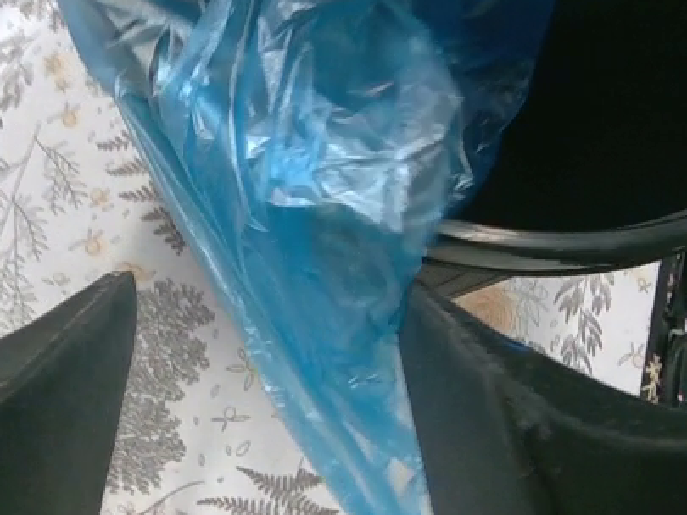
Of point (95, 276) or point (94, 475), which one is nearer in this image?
point (94, 475)

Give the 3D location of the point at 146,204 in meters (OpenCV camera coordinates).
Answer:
(-0.123, -0.033, 0.405)

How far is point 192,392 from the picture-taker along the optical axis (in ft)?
1.253

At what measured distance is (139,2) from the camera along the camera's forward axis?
139 millimetres

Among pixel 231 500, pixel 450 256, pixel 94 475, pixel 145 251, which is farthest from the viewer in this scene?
pixel 145 251

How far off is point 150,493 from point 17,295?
0.449 ft

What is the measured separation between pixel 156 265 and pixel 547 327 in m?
0.247

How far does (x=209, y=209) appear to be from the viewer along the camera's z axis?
0.451 ft

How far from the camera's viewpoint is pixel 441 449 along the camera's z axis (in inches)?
4.58

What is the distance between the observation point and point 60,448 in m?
0.098

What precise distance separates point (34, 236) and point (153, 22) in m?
0.290

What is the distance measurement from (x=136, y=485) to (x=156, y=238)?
0.467 feet

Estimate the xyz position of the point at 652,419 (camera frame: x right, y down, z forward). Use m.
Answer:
(0.033, 0.018, 0.077)

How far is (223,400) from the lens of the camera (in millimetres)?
384

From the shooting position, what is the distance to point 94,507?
118 mm

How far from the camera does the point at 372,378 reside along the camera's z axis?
150 millimetres

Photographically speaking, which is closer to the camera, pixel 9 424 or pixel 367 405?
pixel 9 424

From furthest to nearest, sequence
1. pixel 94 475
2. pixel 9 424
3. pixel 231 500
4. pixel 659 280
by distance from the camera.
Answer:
pixel 659 280
pixel 231 500
pixel 94 475
pixel 9 424

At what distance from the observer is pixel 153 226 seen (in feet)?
1.321

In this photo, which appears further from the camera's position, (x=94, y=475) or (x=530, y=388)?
(x=94, y=475)

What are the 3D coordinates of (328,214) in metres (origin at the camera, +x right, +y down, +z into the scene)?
(-0.003, -0.009, 0.132)

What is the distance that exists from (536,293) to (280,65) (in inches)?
13.56

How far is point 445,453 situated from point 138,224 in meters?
0.324
